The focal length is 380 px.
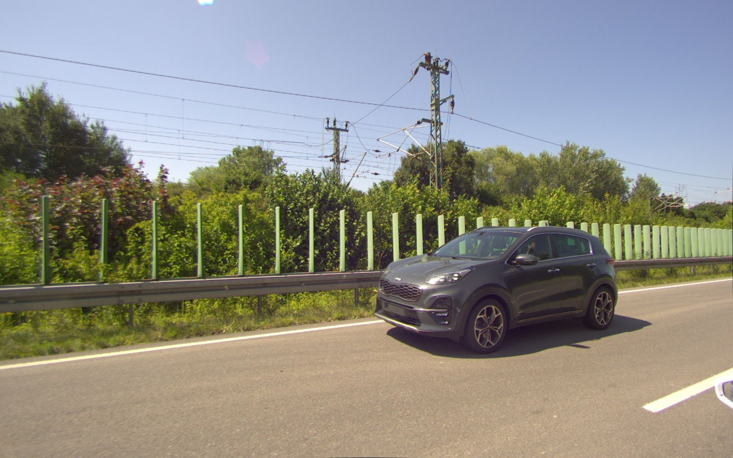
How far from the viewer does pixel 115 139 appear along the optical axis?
114ft

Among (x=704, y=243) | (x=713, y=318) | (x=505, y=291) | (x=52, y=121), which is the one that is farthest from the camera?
(x=52, y=121)

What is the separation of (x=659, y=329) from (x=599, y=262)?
1.35 metres

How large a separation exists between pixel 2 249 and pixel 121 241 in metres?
1.90

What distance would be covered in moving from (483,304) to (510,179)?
63.8 meters

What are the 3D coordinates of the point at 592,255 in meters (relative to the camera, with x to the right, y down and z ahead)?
(3.75, 0.39, 6.31)

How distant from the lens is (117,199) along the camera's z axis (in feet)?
29.0

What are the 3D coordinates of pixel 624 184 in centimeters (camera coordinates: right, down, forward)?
(5120, -906, 7560)

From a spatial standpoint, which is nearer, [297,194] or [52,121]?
[297,194]

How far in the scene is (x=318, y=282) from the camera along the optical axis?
6994mm

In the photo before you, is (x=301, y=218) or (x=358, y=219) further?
(x=358, y=219)

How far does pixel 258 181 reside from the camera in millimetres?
36481

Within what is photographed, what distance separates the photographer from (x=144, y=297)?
563cm

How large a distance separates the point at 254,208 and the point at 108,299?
5.41m

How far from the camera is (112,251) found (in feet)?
27.1

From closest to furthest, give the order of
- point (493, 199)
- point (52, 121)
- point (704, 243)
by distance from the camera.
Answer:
point (704, 243), point (52, 121), point (493, 199)

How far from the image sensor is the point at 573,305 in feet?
19.4

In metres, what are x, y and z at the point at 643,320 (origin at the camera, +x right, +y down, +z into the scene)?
(4.83, 1.49, 6.62)

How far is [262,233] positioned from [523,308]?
6.68 meters

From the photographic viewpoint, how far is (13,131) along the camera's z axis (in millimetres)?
28939

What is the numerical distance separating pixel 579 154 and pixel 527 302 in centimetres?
7512

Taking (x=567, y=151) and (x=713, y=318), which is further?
(x=567, y=151)

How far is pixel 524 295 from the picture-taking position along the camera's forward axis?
5.28 meters
